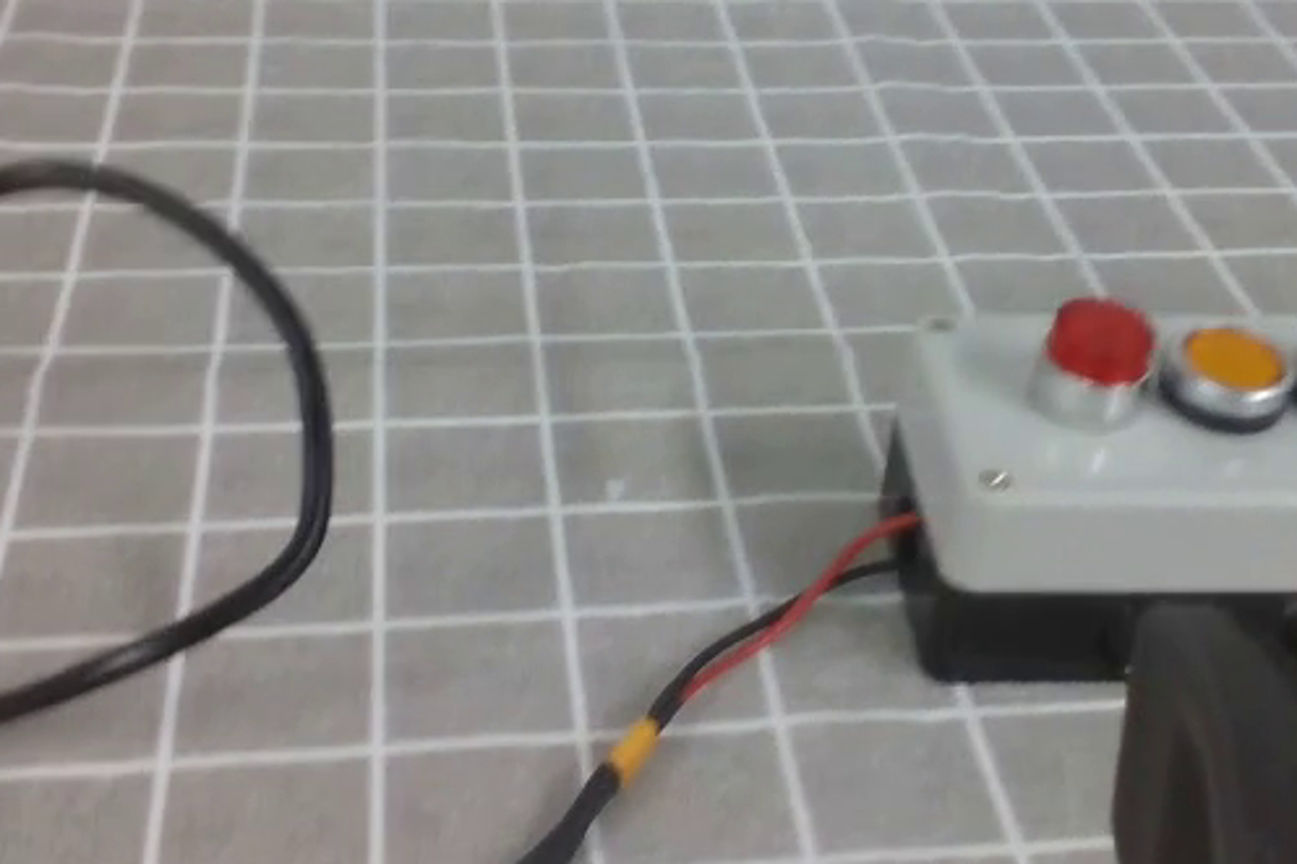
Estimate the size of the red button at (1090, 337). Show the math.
Real size ≈ 2.3 cm
Opposite edges: (1052, 325), (1151, 358)
Size in pixels = √((1151 − 1052)² + (358 − 325)²) = 104 px
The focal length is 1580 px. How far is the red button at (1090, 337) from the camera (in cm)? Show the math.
Depth = focal length × real size / size in pixels = 1580 × 2.3 / 104 = 34.9 cm
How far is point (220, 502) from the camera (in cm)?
43.4
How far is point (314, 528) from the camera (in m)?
0.363
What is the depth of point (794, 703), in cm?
39.0
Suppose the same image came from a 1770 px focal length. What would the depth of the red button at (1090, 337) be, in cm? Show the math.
Depth = focal length × real size / size in pixels = 1770 × 2.3 / 104 = 39.1 cm
